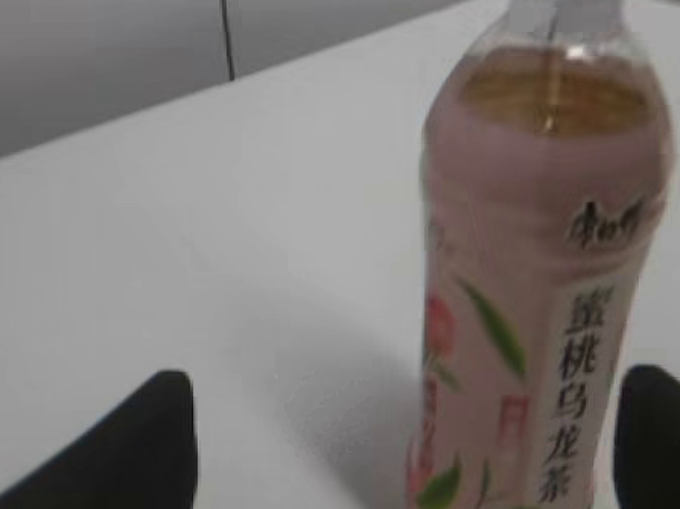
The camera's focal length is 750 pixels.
(1) Can you tell how far the spot at 463,362 is from the camera? Give it in inches. Format: JSON
Solution: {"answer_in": 8.2}
(2) Of the spot at 572,424 and the bottle @ 548,303, which one is farther from the camera? Format: JSON
Solution: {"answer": "spot at 572,424"}
(3) Find the real distance, not the image one, between the bottle @ 548,303 and the spot at 166,192. Give it in inches. Format: JSON
Solution: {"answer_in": 12.2}
(4) Compare the spot at 166,192 with the spot at 143,342: which one is closer to the camera? Format: JSON
Solution: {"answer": "spot at 143,342"}
